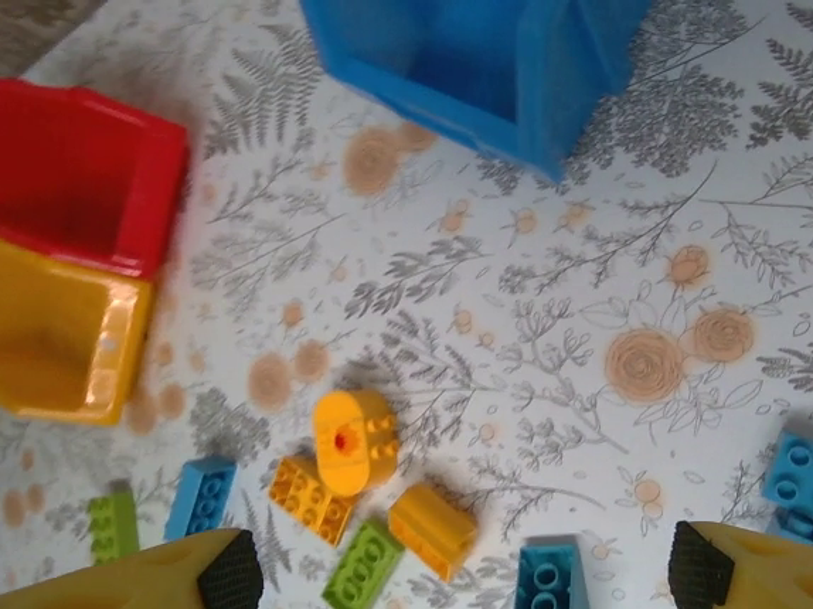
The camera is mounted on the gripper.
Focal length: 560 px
Q1. To place a caption next to the big blue brick near <206, 480> outside the gap between the big blue brick near <206, 480> and the gripper, should it sit to the right or left of the big blue brick near <206, 480>?
A1. left

Q2. Which half of the picture would contain the big blue brick near <206, 480>, right or left, after a flip that keeps the left and right edges where they are?
A2. left

